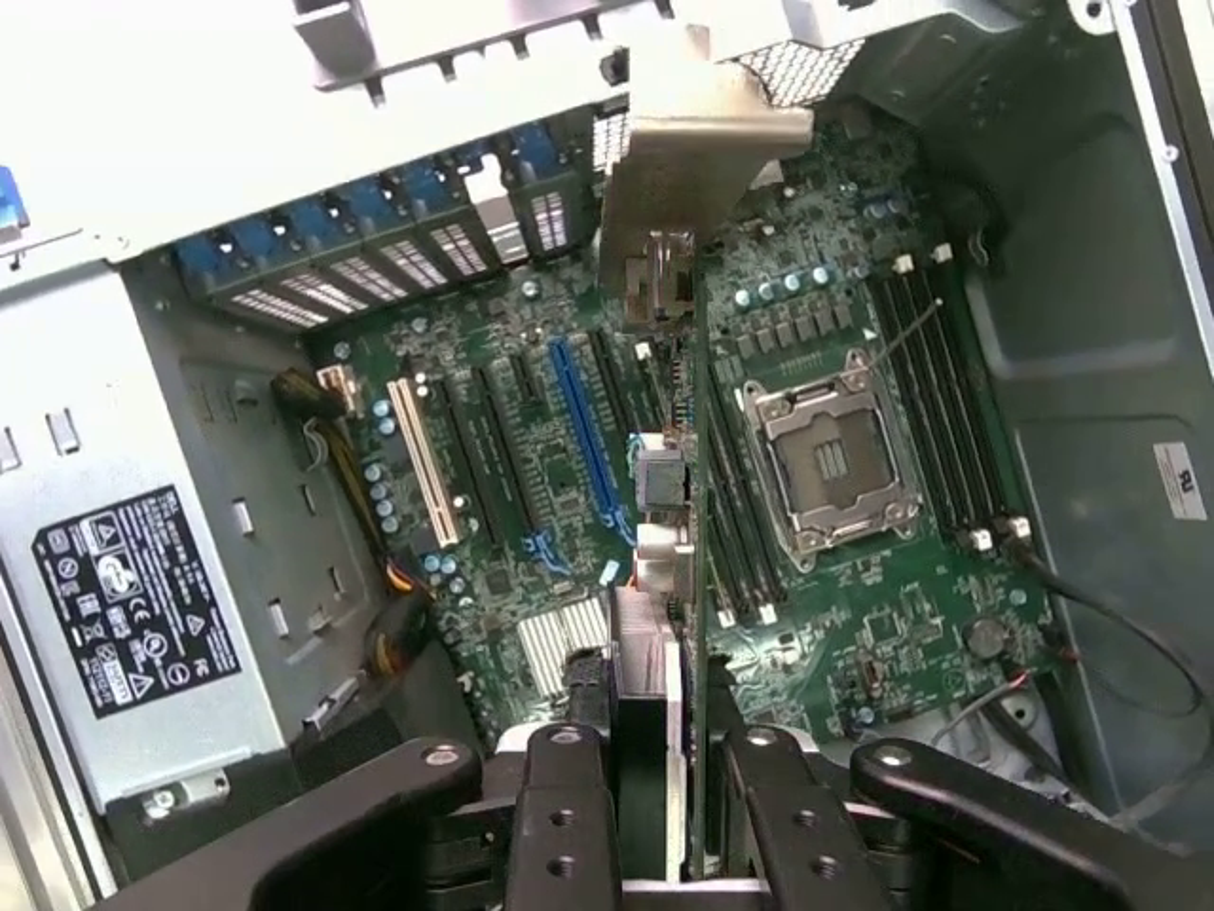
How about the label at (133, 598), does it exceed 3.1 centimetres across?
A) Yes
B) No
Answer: A)
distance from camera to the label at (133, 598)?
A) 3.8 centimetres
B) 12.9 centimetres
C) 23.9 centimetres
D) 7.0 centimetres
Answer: C)
